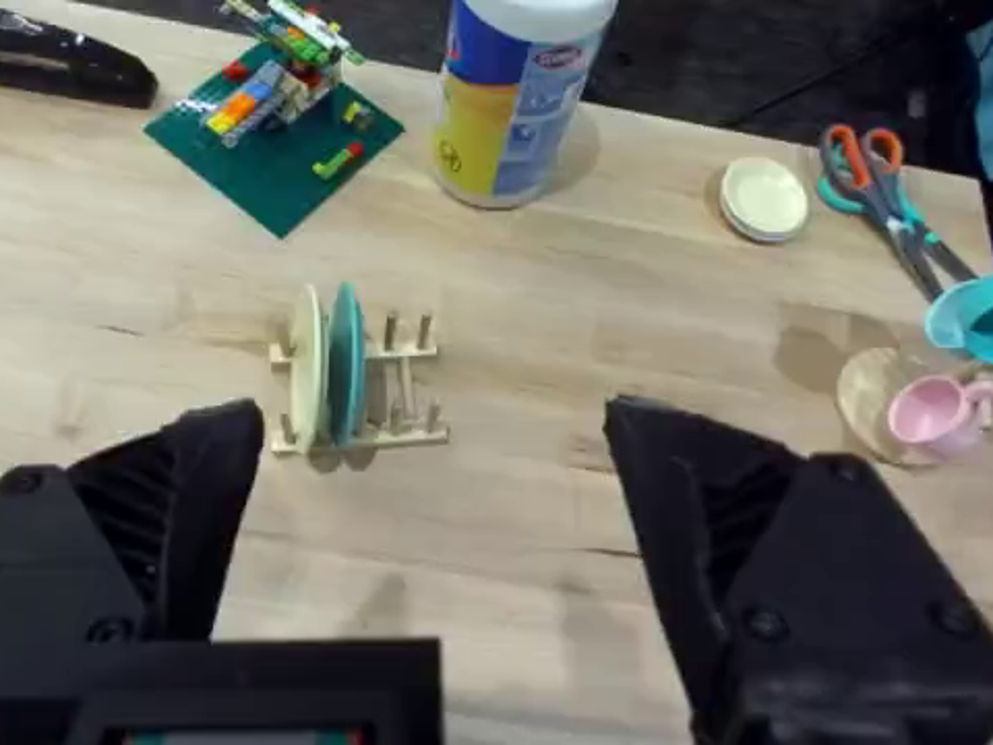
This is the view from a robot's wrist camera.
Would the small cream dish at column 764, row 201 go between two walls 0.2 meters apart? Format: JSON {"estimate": true}
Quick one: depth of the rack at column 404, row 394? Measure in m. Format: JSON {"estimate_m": 0.574}
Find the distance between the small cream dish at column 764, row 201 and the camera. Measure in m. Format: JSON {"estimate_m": 0.671}
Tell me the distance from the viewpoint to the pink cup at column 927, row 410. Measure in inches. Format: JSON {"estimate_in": 22.3}
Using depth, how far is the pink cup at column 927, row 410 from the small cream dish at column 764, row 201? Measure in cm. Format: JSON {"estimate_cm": 22.1}
